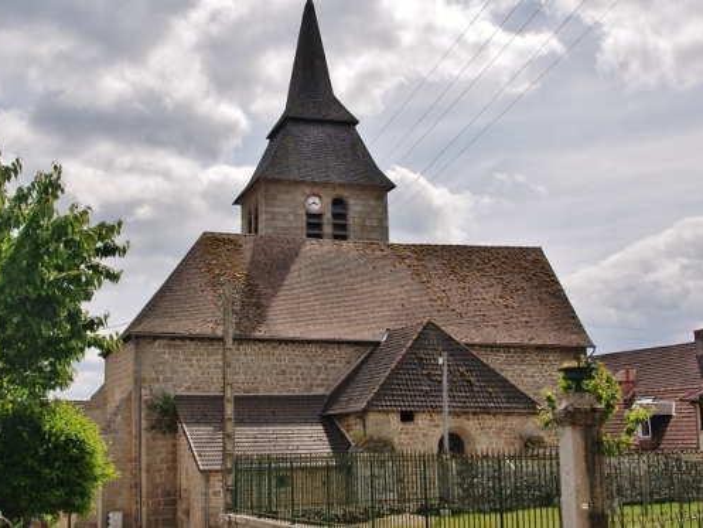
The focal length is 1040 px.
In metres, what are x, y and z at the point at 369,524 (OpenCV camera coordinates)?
(0.30, 4.21, 16.78)

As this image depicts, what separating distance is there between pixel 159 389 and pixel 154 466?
206 centimetres

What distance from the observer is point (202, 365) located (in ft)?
93.6

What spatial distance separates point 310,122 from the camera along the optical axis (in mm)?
40157

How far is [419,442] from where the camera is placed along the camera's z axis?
25974 mm

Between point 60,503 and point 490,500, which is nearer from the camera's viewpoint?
point 490,500

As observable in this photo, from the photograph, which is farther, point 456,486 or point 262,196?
point 262,196

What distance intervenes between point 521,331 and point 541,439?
520 cm

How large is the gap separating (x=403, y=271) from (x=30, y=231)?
15.2m

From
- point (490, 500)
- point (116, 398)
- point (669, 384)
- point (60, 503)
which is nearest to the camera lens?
point (490, 500)

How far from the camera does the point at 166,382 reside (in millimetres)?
28196

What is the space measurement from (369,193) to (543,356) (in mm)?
10975

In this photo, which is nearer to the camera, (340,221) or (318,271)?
(318,271)

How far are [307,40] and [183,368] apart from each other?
18605mm

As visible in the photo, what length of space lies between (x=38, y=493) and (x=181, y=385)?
21.5ft

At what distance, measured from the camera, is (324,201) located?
3877 cm

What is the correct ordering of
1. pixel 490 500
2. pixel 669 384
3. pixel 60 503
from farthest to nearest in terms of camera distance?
pixel 669 384 → pixel 60 503 → pixel 490 500

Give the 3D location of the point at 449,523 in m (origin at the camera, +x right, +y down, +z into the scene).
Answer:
(1.49, 3.95, 15.88)

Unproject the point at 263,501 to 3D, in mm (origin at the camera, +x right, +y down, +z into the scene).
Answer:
(-1596, 4322, 18818)

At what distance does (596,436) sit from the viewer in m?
11.3

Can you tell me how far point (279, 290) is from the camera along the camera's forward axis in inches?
1204

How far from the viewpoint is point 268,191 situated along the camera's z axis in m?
38.2

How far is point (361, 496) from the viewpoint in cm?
1764
